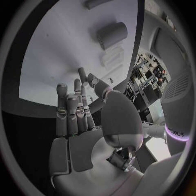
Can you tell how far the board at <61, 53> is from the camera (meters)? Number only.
0.088

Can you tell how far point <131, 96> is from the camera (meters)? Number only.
1.235

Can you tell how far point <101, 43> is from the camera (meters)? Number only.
0.093

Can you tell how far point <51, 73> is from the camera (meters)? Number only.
0.106

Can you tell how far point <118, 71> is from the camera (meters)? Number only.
0.223

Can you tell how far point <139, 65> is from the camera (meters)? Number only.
0.962

